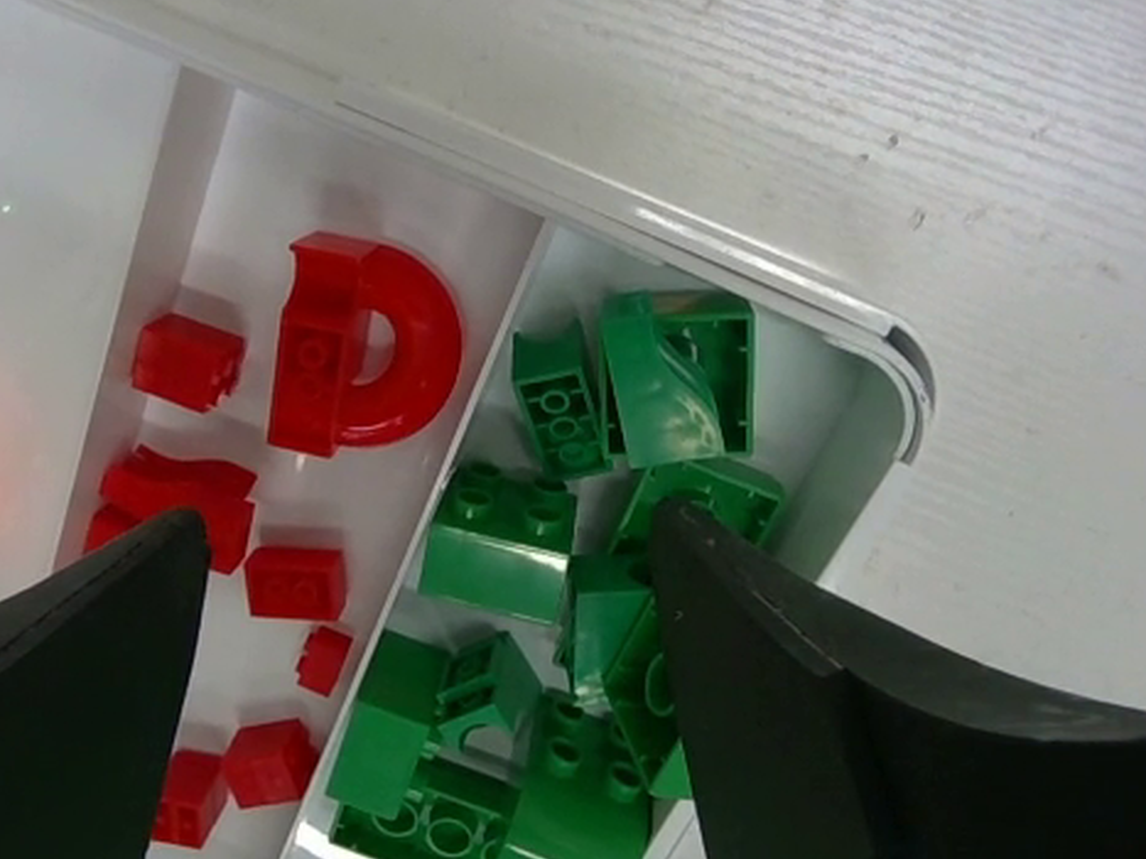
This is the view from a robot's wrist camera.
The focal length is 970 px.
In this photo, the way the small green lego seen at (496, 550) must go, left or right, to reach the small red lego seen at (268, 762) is left.
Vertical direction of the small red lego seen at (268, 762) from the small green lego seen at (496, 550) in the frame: down
